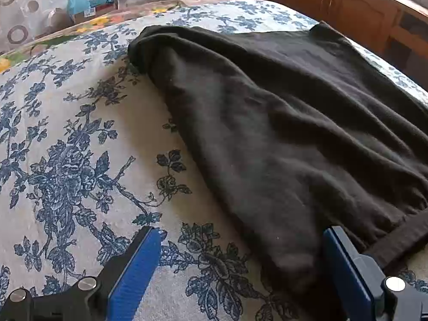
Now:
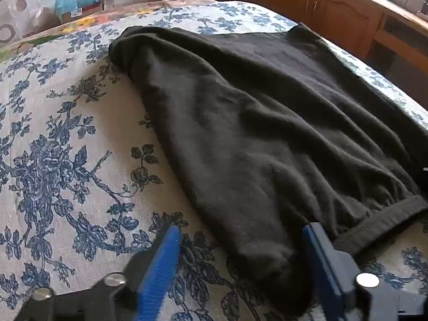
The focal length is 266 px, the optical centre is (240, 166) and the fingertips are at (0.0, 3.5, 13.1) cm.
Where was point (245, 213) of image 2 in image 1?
[280, 222]
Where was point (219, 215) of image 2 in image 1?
[254, 224]
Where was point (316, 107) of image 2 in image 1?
[345, 109]
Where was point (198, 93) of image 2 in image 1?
[224, 95]
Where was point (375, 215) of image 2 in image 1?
[410, 219]
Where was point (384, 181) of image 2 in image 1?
[418, 184]
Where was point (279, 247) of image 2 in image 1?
[314, 256]
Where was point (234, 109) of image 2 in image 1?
[262, 111]
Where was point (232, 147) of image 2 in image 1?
[262, 151]
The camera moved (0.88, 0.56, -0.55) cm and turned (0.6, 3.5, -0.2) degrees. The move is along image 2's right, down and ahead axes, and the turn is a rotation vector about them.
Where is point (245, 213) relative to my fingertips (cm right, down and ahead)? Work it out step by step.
Match in image 1: (280, 222)
Lens distortion: small
With the camera's turn undone = (280, 222) rotated by (-0.6, -3.5, 0.2) degrees = (263, 225)
Parallax in x = 263 - 245 = 18 px
Pixels from centre = 263 - 240 = 23 px
Depth = (focal length · move right - pixels from centre · move ahead) / parallax = (266 · 0.88 - 23 · (-0.55)) / 18 = (234.08 - (-12.65)) / 18 = 246.73 / 18 = 13.7 cm
Right of the camera = (x - centre x) · depth / focal length = (245 - 240) · 13.7 / 266 = 0.3 cm
Down from the camera = (y - centre y) · depth / focal length = (213 - 166) · 13.7 / 266 = 2.4 cm
Offset = (right, down, depth) - fingertips = (0.3, 2.4, 13.7) - (0.0, 3.5, 13.1) = (0.3, -1.1, 0.6) cm
Would the fingertips close on that exact spot? maybe
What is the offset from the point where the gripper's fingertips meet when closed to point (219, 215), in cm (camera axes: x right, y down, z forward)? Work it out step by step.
Match in image 1: (254, 224)
Lens distortion: small
With the camera's turn undone = (254, 224) rotated by (-0.6, -3.5, 0.2) degrees = (238, 227)
Parallax in x = 238 - 219 = 19 px
Pixels from centre = 238 - 240 = -2 px
Depth = (focal length · move right - pixels from centre · move ahead) / parallax = (266 · 0.88 - (-2) · (-0.55)) / 19 = (234.08 - 1.1) / 19 = 232.98 / 19 = 12.3 cm
Right of the camera = (x - centre x) · depth / focal length = (219 - 240) · 12.3 / 266 = -1.0 cm
Down from the camera = (y - centre y) · depth / focal length = (215 - 166) · 12.3 / 266 = 2.3 cm
Offset = (right, down, depth) - fingertips = (-1.0, 2.3, 12.3) - (0.0, 3.5, 13.1) = (-1.0, -1.2, -0.8) cm
Would the fingertips close on that exact spot? maybe
